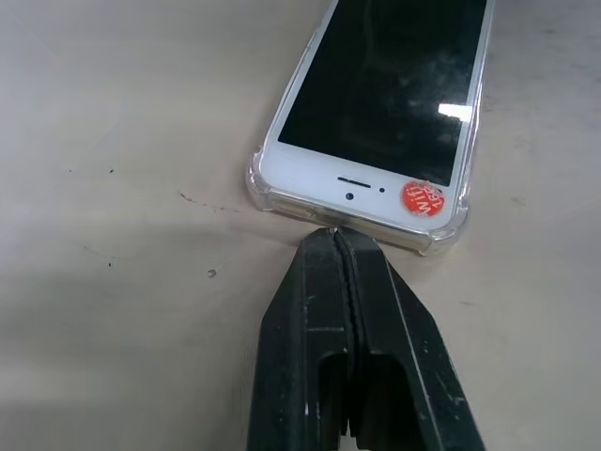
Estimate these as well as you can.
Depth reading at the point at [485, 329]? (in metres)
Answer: 0.093
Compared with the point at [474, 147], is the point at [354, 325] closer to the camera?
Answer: Yes.
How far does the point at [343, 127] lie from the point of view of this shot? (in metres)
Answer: 0.110
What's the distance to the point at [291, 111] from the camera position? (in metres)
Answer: 0.112
